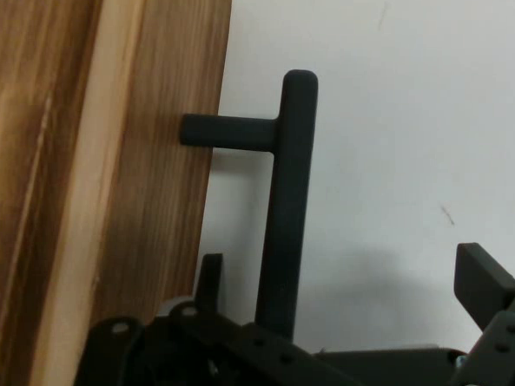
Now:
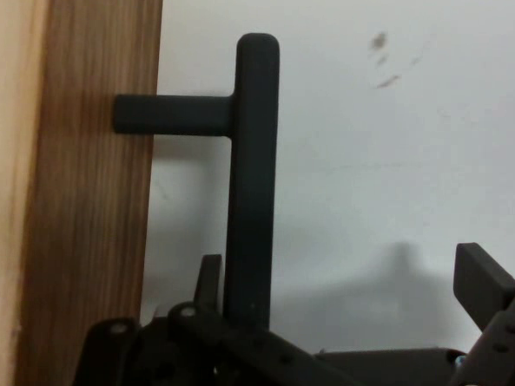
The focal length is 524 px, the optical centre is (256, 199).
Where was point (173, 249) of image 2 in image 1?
hidden
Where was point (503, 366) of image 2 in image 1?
on the gripper
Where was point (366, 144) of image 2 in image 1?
out of view
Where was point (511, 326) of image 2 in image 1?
on the gripper
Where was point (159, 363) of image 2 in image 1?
moved
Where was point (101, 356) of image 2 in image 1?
on the gripper
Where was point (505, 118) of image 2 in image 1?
out of view
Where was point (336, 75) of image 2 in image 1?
out of view
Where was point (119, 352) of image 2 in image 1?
on the gripper
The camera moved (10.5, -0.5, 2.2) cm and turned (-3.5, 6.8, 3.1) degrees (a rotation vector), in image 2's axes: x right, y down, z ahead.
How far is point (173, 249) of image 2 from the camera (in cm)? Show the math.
In image 1: hidden, so can't triangulate
Depth by eye: about 23.1 cm
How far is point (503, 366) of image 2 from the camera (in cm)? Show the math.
In image 1: it moves with the camera, so can't triangulate
Depth by eye: about 10.0 cm
